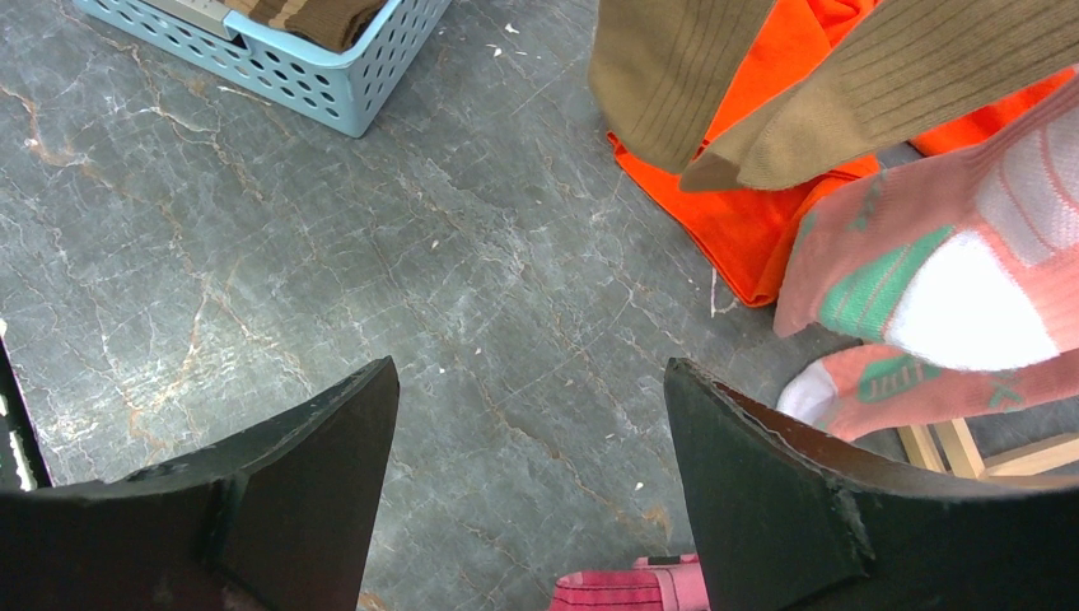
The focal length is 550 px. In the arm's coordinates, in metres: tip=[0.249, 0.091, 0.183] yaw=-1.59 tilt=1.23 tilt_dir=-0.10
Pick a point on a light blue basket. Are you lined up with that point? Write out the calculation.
Light blue basket: at (335, 85)
Where the gripper would land if it went straight down: (466, 435)
Gap right in the picture ≈ -0.083 m
Gap up in the picture ≈ 0.177 m
Picture right, in the arm's axes = (cos(yaw), sin(yaw)) = (cos(-1.59), sin(-1.59)) = (-0.019, -1.000)
Picture up, in the arm's axes = (-sin(yaw), cos(yaw)) = (1.000, -0.019)
Move = gap right × picture right + gap up × picture up = -0.083 × (-0.019, -1.000) + 0.177 × (1.000, -0.019) = (0.179, 0.080) m
Goal = tip + move = (0.249, 0.091) + (0.179, 0.080) = (0.428, 0.171) m
Distance to move = √(0.179² + 0.080²) = 0.196 m
Lined up (within 0.02 m)? 0.196 ≥ 0.02, so no
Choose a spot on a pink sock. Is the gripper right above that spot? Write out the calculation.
Pink sock: at (867, 391)
Where the gripper would land if it went straight down: (466, 435)
Gap right in the picture ≈ 0.230 m
Gap up in the picture ≈ 0.024 m
Picture right, in the arm's axes = (cos(yaw), sin(yaw)) = (cos(-1.59), sin(-1.59)) = (-0.019, -1.000)
Picture up, in the arm's axes = (-sin(yaw), cos(yaw)) = (1.000, -0.019)
Move = gap right × picture right + gap up × picture up = 0.230 × (-0.019, -1.000) + 0.024 × (1.000, -0.019) = (0.020, -0.230) m
Goal = tip + move = (0.249, 0.091) + (0.020, -0.230) = (0.269, -0.139) m
Distance to move = √(0.020² + (-0.230)²) = 0.231 m
Lined up (within 0.02 m)? 0.231 ≥ 0.02, so no
